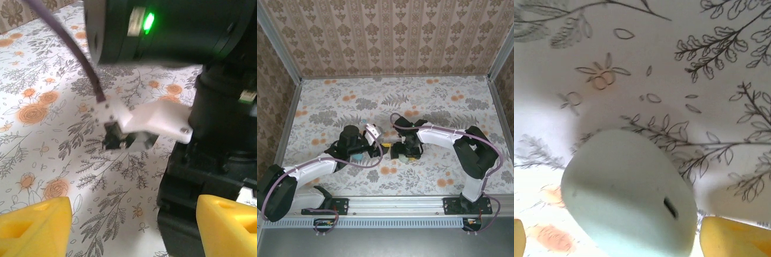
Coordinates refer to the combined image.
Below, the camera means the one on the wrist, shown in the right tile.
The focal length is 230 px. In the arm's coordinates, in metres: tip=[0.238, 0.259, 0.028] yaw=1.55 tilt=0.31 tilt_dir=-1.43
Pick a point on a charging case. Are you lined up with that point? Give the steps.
Charging case: pixel (629, 226)
Spot straight below the gripper: (612, 228)
Error right in the image ~ 0.009 m
Error up in the image ~ 0.013 m
Image right, in the arm's axes = (cos(yaw), sin(yaw)) = (cos(1.55), sin(1.55)) = (0.021, 1.000)
Image up, in the arm's axes = (-sin(yaw), cos(yaw)) = (-1.000, 0.021)
Move = error right * image right + error up * image up = 0.009 * (0.021, 1.000) + 0.013 * (-1.000, 0.021) = (-0.013, 0.009) m
Target = tip + move = (0.238, 0.259) + (-0.013, 0.009) = (0.225, 0.268) m
Distance to move = sqrt((-0.013)**2 + 0.009**2) = 0.016 m
Lined up (within 0.02 m)? 0.016 < 0.02, so yes
